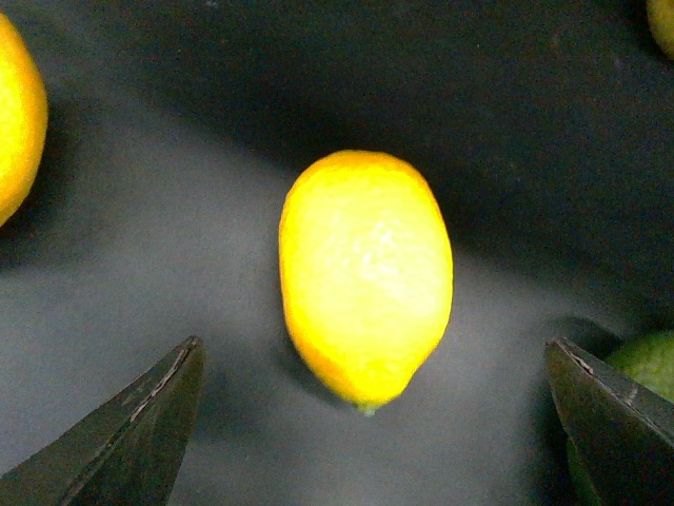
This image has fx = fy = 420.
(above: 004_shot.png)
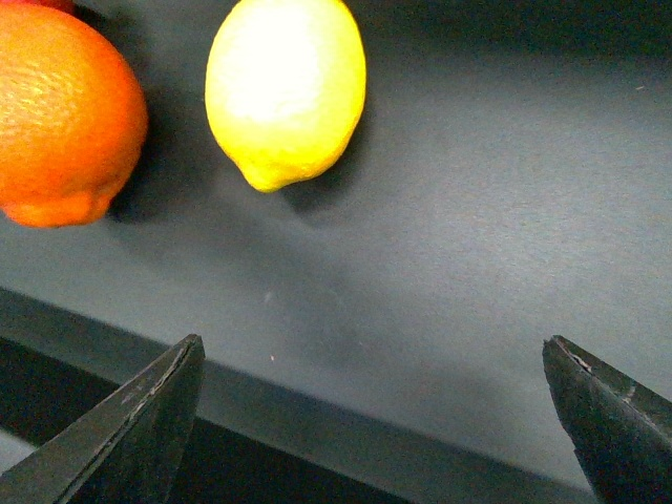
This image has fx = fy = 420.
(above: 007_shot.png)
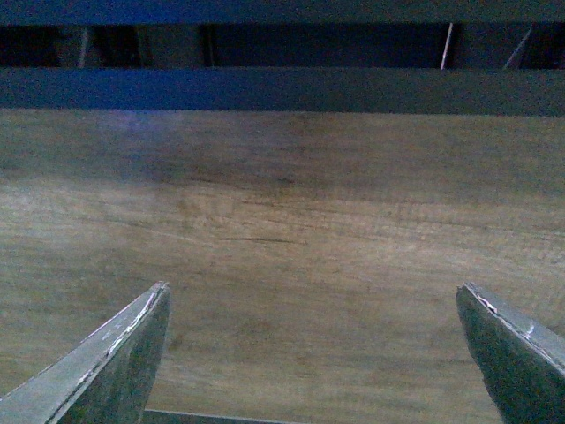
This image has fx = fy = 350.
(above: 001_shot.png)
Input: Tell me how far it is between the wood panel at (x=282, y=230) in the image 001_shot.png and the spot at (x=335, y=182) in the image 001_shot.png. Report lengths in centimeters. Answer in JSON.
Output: {"value_cm": 6.4}
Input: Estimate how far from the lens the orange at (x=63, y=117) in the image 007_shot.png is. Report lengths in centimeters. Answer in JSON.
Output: {"value_cm": 15.6}
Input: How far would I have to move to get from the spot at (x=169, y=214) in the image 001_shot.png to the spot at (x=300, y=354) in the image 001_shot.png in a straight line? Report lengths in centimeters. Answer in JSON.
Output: {"value_cm": 21.0}
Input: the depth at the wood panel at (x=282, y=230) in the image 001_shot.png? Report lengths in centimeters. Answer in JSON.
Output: {"value_cm": 31.3}
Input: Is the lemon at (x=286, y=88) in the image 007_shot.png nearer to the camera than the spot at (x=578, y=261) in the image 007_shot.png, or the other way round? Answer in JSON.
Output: {"value": "lemon at (x=286, y=88) in the image 007_shot.png"}
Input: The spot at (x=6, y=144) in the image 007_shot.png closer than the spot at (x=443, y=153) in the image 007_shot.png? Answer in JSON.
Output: {"value": true}
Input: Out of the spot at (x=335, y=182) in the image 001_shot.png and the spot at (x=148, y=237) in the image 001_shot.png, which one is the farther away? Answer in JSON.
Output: {"value": "spot at (x=148, y=237) in the image 001_shot.png"}
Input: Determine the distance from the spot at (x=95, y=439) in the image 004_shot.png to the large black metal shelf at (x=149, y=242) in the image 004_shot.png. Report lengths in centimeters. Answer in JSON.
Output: {"value_cm": 11.5}
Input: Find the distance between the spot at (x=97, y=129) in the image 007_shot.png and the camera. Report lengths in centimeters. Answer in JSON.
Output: {"value_cm": 16.6}
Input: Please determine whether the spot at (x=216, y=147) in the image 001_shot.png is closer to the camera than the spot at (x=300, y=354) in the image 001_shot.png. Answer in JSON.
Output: {"value": true}
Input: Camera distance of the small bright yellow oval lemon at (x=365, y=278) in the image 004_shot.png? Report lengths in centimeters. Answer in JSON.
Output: {"value_cm": 12.3}
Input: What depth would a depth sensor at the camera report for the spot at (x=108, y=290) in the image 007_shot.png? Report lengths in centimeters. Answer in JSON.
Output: {"value_cm": 22.8}
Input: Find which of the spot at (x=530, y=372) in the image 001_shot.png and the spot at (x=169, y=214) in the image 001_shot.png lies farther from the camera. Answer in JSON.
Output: {"value": "spot at (x=169, y=214) in the image 001_shot.png"}
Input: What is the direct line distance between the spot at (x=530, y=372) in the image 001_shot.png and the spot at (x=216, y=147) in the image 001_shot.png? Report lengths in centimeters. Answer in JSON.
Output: {"value_cm": 25.0}
